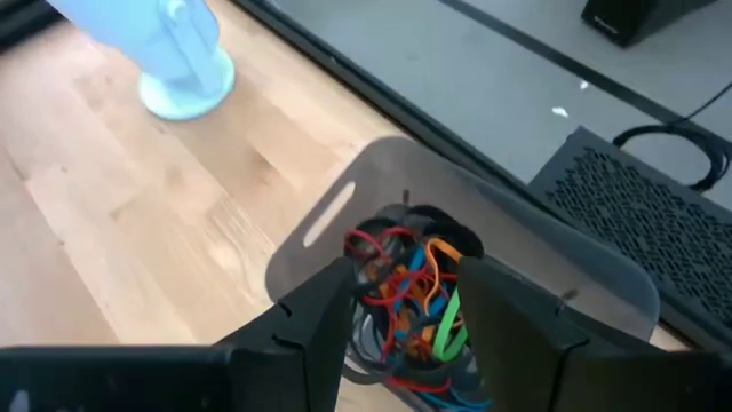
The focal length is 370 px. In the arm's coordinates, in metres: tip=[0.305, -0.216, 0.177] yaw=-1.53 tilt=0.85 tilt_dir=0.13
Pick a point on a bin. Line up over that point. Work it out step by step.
Bin: pixel (572, 285)
Going straight down, the gripper lands at: (406, 342)
Error right in the image ≈ 0.123 m
Error up in the image ≈ 0.042 m
Image right, in the arm's axes = (cos(yaw), sin(yaw)) = (cos(-1.53), sin(-1.53)) = (0.041, -0.999)
Image up, in the arm's axes = (-sin(yaw), cos(yaw)) = (0.999, 0.041)
Move = error right × image right + error up × image up = 0.123 × (0.041, -0.999) + 0.042 × (0.999, 0.041) = (0.047, -0.121) m
New position = tip + move = (0.305, -0.216) + (0.047, -0.121) = (0.352, -0.337) m
Distance to move = √(0.047² + (-0.121)²) = 0.130 m
Lined up before moving (within 0.02 m)? 0.130 ≥ 0.02, so no
